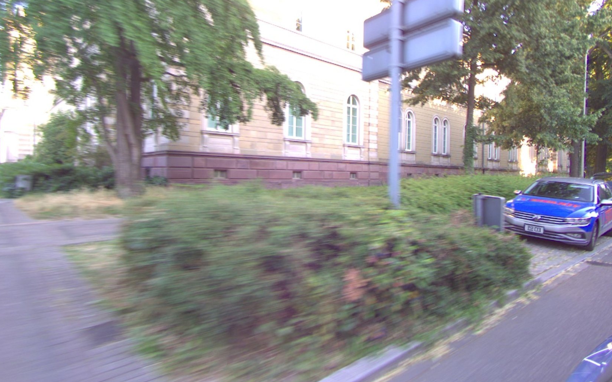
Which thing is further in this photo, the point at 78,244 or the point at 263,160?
the point at 263,160

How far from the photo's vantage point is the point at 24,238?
6130mm

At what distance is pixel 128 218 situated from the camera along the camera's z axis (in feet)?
13.2

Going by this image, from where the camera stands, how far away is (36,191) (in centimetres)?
1324

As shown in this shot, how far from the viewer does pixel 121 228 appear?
4053 mm

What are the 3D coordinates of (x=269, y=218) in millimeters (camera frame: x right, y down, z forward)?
(-398, 287, 4003)

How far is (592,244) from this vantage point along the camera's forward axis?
7.99 m

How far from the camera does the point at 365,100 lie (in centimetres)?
2597

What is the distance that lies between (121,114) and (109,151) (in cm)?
114

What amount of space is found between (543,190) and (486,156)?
112 ft

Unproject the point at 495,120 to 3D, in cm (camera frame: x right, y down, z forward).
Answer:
(1156, -415, 2270)

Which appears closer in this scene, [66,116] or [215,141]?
[66,116]

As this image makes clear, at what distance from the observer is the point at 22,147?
42633mm

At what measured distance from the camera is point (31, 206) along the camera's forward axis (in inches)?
388

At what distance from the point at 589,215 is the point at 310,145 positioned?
53.0ft

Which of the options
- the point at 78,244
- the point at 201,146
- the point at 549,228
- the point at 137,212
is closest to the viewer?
the point at 137,212

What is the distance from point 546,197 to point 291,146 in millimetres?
14618

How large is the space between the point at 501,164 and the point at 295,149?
32.8m

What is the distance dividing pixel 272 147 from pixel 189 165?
5.12 metres

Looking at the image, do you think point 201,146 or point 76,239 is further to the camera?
point 201,146

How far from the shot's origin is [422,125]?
32217 millimetres

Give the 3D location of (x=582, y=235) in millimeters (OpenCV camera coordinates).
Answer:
(5687, 883, 7767)

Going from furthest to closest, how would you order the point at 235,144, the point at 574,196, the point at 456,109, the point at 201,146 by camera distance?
the point at 456,109
the point at 235,144
the point at 201,146
the point at 574,196
